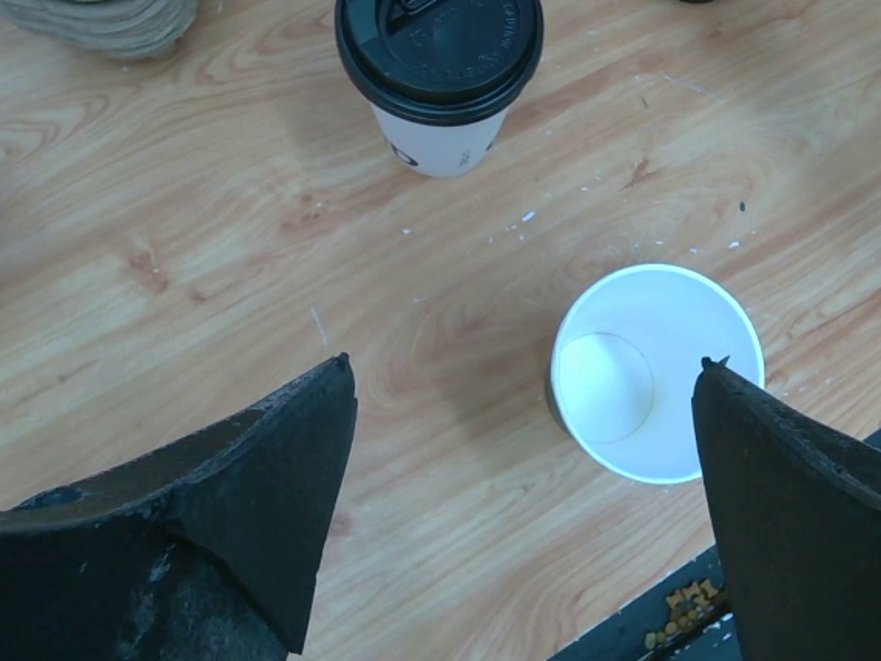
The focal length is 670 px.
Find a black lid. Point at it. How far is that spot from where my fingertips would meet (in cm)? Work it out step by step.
Where the fingertips would meet: at (524, 375), depth ≈ 14.9 cm
Black lid: at (438, 5), depth ≈ 28.0 cm
Forward = object depth - fingertip depth = 28.0 - 14.9 = 13.1 cm
Right of the fingertips ≈ -3.7 cm
Down from the fingertips ≈ -14.0 cm
Straight-line distance = √(forward² + right² + down²) = √(13.1² + (-3.7)² + (-14.0)²) = 19.5 cm
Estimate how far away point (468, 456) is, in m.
0.358
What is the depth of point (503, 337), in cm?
37.3
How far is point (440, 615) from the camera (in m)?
0.341
